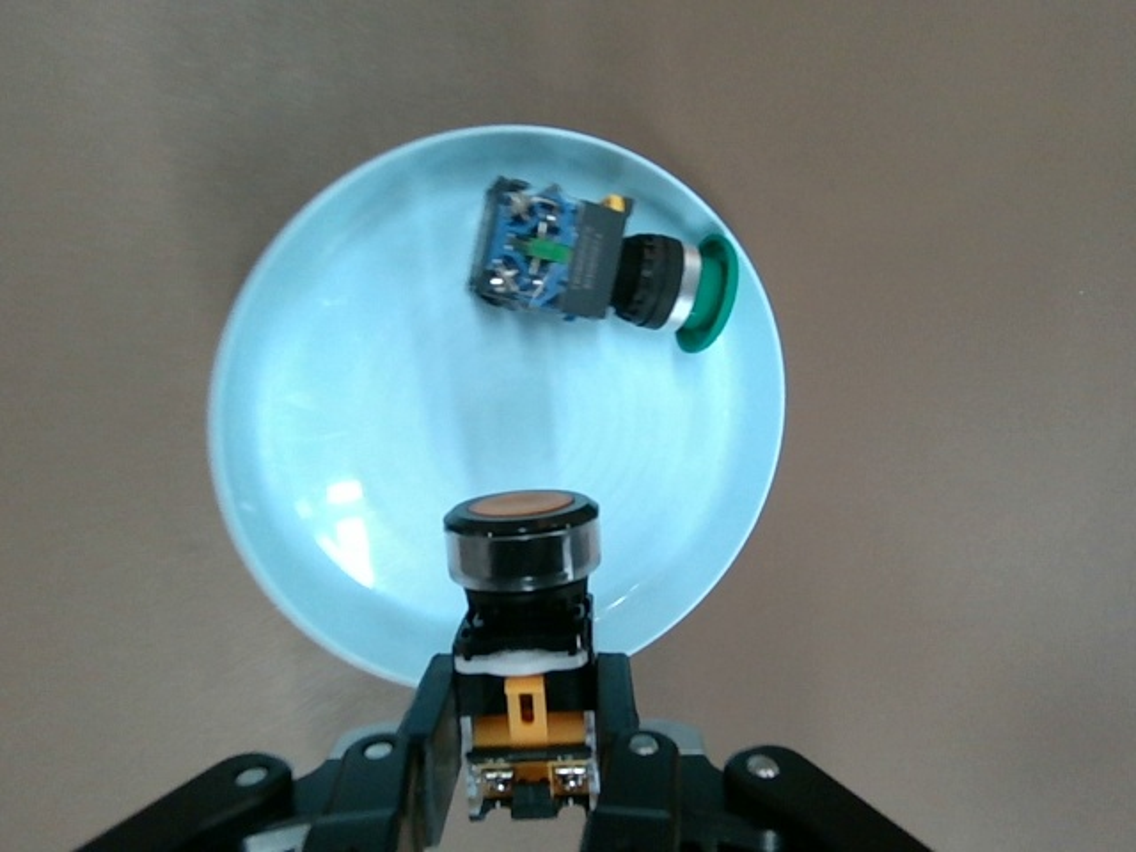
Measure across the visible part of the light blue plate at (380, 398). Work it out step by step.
Physical size: about 18.2 cm
Edge pixels: (210, 438), (779, 358)
Apparent size = sqrt((779 - 210)^2 + (438 - 358)^2) = 575 px
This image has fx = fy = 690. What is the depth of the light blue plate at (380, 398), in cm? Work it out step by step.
Depth = focal length * physical size / apparent size = 690 * 18.2 / 575 = 21.8 cm
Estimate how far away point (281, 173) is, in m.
0.198
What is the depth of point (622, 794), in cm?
10.1
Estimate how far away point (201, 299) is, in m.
0.200
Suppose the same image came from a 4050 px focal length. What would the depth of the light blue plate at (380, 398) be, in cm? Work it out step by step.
Depth = focal length * physical size / apparent size = 4050 * 18.2 / 575 = 128.2 cm
